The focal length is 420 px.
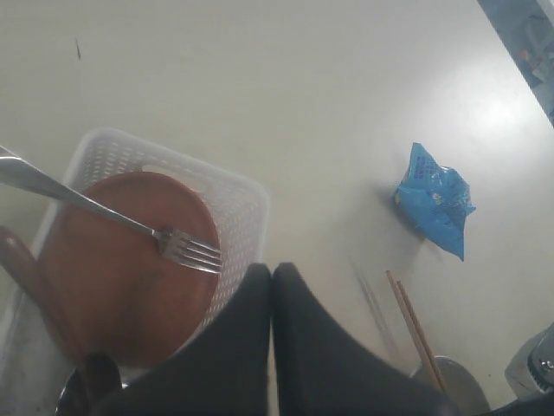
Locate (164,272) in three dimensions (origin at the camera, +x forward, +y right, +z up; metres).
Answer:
(0.346, -0.090, -0.068)

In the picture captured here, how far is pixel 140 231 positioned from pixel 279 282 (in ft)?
0.82

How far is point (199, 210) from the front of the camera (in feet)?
1.18

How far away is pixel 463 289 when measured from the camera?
553 millimetres

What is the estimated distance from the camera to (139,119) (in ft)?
1.38

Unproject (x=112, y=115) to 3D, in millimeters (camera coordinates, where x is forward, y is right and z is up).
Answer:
(407, -156, 69)

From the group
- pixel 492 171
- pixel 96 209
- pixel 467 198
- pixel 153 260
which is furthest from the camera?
pixel 492 171

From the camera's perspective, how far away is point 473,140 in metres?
0.69

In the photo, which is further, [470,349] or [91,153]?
[470,349]

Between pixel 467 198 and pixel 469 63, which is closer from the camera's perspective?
pixel 467 198

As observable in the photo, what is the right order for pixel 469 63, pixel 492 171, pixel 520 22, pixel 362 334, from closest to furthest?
1. pixel 362 334
2. pixel 492 171
3. pixel 469 63
4. pixel 520 22

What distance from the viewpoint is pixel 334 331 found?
3.18 inches

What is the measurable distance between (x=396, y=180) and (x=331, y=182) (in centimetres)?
10.9

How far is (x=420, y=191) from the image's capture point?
0.50 m

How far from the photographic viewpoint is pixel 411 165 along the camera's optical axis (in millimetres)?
542

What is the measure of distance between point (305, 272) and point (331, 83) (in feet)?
0.87

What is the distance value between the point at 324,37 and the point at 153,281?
0.42 metres

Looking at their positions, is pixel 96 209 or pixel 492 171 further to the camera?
pixel 492 171

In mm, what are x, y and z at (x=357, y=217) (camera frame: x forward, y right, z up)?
(510, 97, -35)

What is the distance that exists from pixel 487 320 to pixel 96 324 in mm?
476

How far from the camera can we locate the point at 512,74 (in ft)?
2.75

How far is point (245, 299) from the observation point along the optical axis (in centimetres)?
9.3

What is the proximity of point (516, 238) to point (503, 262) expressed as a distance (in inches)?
2.31
